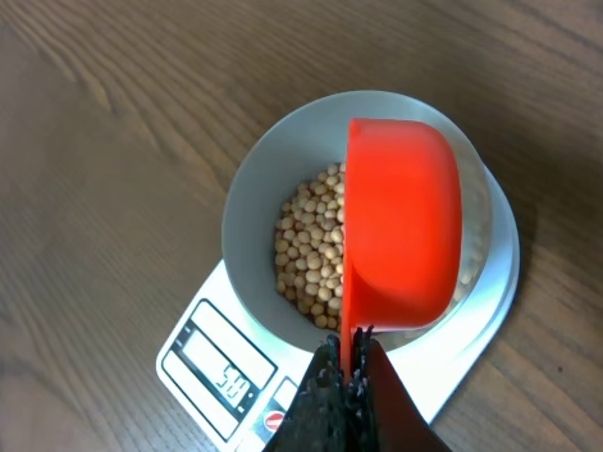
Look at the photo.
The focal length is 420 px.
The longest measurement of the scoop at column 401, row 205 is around 55 millimetres.
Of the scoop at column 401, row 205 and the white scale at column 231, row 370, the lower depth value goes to the scoop.
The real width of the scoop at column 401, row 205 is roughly 28 millimetres.
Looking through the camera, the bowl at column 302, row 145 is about 213 millimetres away.
